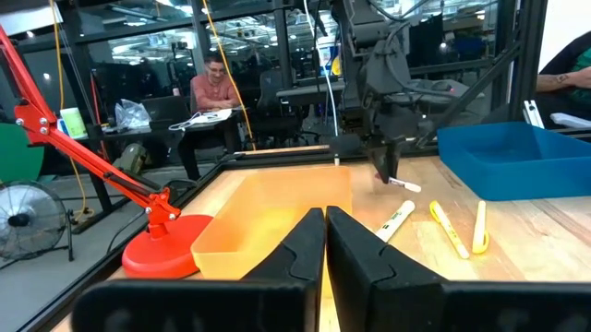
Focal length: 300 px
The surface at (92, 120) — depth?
About 283 cm.
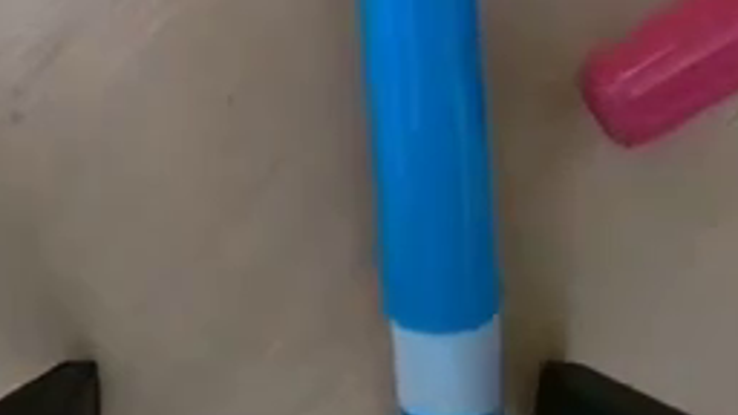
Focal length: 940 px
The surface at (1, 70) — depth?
About 9 cm.
